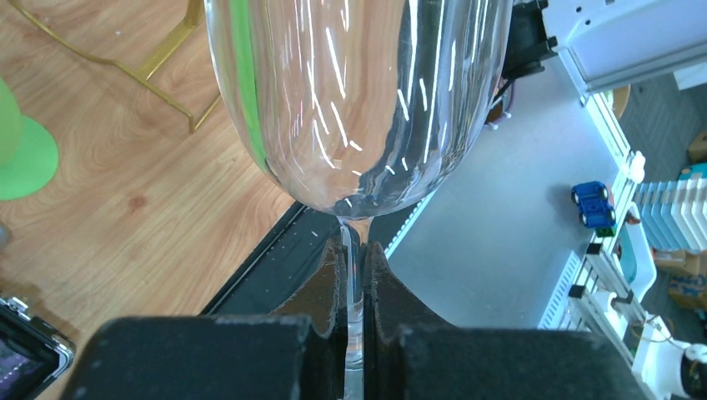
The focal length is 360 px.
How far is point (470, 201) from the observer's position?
57.0cm

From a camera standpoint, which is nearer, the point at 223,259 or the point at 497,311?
the point at 223,259

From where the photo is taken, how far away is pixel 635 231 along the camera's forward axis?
179.3 cm

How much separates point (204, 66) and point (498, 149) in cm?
46.8

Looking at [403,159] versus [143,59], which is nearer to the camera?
[403,159]

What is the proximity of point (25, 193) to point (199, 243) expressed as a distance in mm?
143

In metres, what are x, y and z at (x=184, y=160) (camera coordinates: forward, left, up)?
(0.361, 0.177, 0.043)

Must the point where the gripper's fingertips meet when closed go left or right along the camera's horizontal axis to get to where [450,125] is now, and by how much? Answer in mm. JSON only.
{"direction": "right", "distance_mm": 23}

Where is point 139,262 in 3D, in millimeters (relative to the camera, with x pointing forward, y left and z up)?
(337, 207, -55)

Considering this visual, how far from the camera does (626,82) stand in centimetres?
72.9

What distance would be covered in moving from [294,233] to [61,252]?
213 mm

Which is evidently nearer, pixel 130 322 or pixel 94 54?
pixel 130 322

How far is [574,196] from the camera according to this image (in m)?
0.724

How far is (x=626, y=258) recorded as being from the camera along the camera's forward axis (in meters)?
1.844

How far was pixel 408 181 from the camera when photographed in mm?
88

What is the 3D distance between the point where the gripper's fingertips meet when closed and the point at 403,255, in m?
0.355

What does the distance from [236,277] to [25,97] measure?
24.0 cm

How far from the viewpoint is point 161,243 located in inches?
13.65

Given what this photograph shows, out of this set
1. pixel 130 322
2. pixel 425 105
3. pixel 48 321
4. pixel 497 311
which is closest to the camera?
pixel 130 322

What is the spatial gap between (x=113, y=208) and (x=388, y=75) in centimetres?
34.4

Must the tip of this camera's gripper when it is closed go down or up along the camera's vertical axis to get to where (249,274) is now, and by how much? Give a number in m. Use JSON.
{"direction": "down", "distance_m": 0.059}

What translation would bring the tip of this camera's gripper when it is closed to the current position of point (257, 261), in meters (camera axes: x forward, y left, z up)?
(0.244, 0.111, -0.046)

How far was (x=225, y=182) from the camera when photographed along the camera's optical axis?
38.1cm

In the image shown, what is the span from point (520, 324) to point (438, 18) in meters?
0.654

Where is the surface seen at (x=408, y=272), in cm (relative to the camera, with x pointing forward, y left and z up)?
(49.7, -6.7, -9.5)

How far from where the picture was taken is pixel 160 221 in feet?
1.139

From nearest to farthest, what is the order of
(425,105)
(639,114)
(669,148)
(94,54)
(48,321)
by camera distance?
(425,105) → (48,321) → (94,54) → (639,114) → (669,148)
